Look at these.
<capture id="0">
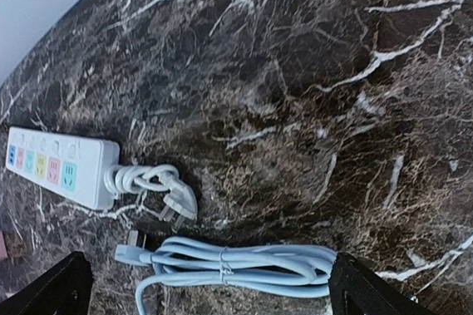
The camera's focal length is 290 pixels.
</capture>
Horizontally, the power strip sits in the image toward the left.
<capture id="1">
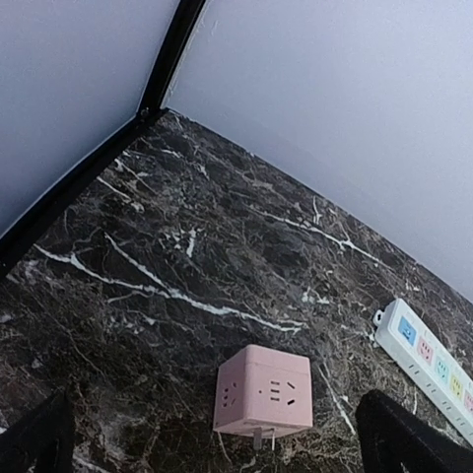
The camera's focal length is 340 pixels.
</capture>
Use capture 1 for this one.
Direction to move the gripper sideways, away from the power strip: left.
